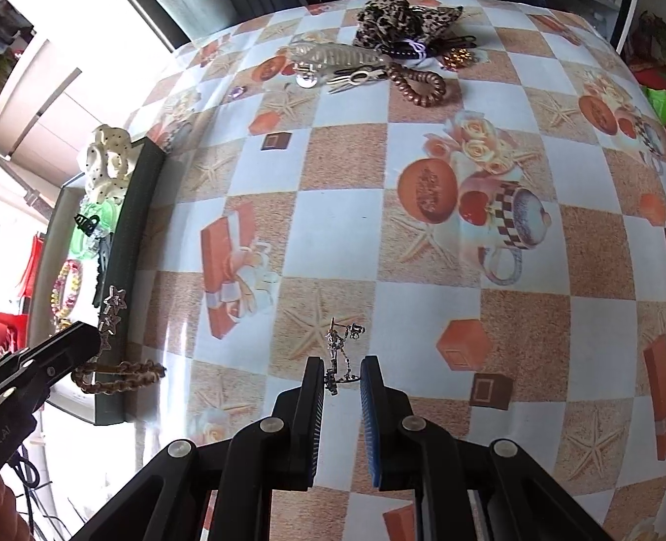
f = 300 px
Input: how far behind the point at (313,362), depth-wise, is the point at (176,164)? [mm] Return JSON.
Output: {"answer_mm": 166}
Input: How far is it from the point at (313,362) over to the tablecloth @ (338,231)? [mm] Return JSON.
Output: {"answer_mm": 109}
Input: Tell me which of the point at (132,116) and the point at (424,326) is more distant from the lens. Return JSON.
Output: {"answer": "point at (132,116)"}
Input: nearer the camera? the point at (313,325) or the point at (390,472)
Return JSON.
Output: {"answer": "point at (390,472)"}
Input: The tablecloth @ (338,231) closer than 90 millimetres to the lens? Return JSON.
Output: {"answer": false}
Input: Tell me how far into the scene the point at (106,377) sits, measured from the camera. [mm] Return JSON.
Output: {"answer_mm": 194}
